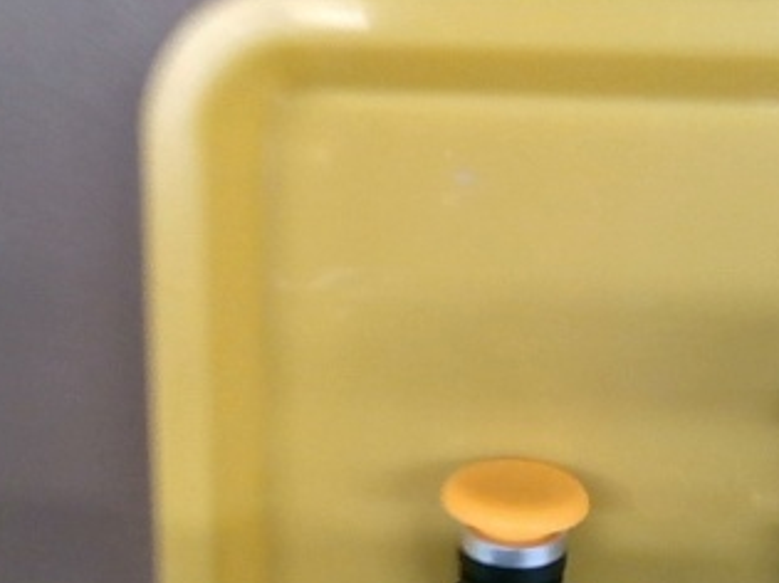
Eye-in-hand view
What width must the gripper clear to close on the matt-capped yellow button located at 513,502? Maybe 3.8 cm.
